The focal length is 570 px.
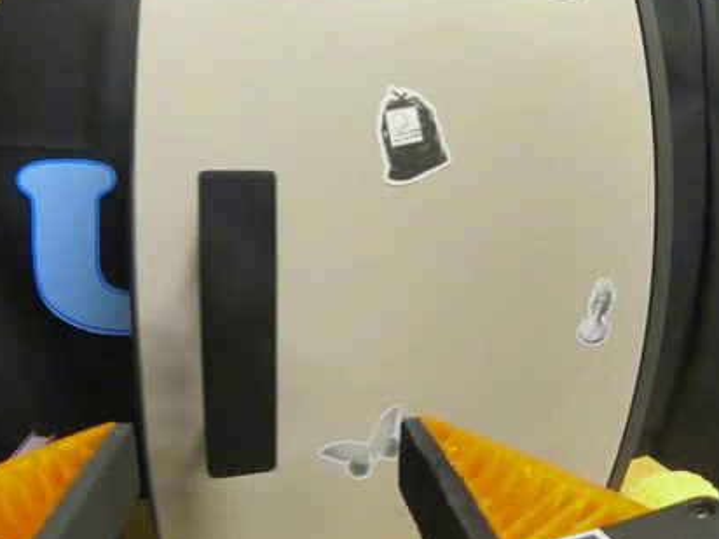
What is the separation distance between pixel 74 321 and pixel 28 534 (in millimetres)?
782

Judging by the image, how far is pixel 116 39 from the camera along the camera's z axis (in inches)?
28.38

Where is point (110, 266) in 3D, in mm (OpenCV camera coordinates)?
(-365, 4, 771)

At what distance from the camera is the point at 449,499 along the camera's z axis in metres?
0.117

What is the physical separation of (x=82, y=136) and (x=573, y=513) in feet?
2.708

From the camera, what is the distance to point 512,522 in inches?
4.18

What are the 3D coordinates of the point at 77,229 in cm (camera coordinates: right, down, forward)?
(-41.5, -5.6, 75.1)

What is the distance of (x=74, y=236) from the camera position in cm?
75.2

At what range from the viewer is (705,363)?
1092 mm

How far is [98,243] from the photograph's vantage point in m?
0.761

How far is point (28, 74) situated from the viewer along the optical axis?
27.34 inches

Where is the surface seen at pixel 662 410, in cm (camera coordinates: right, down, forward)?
(69.8, 39.7, 111.9)

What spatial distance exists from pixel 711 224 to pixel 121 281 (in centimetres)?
115.7

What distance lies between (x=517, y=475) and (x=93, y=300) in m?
0.782

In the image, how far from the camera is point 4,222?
72.8cm

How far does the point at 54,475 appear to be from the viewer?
115 millimetres
